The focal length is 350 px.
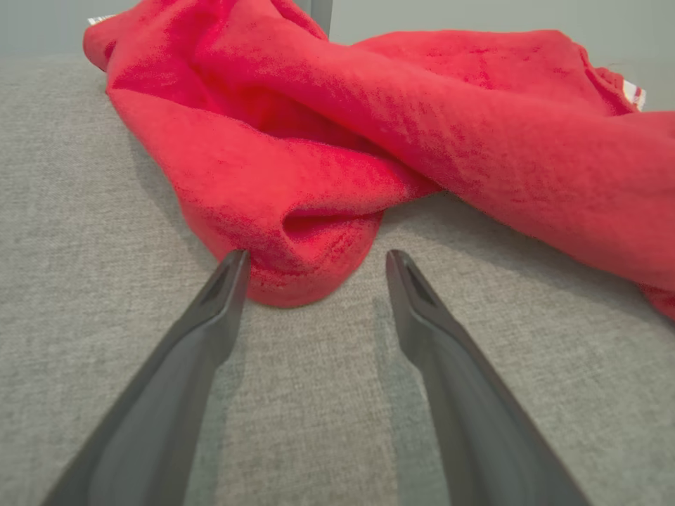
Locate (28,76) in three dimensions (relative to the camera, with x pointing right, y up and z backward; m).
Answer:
(-0.199, 0.114, -0.193)

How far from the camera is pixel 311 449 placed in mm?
92

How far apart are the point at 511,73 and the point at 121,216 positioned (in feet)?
0.709

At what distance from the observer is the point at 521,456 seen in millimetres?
58

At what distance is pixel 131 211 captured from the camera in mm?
130

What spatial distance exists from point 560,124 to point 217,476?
0.149 metres

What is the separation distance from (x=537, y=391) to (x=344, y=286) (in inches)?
2.69

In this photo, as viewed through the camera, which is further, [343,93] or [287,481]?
[343,93]

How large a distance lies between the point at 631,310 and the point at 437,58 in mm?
150

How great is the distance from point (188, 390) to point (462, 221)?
12.4 cm

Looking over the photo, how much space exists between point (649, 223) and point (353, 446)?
4.70 inches

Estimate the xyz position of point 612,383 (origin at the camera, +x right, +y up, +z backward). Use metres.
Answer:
(0.089, -0.042, -0.116)

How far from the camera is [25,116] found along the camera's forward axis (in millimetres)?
161

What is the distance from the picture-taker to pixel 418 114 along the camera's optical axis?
0.117 meters

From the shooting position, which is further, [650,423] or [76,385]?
[650,423]

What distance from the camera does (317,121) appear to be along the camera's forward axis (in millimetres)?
134

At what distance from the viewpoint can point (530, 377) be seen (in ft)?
0.371

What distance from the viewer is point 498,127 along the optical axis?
0.117 m

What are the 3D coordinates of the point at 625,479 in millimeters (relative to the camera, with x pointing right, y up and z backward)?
(82, -65, -101)

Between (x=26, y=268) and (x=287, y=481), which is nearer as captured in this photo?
(x=287, y=481)

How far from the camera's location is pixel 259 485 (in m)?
0.086
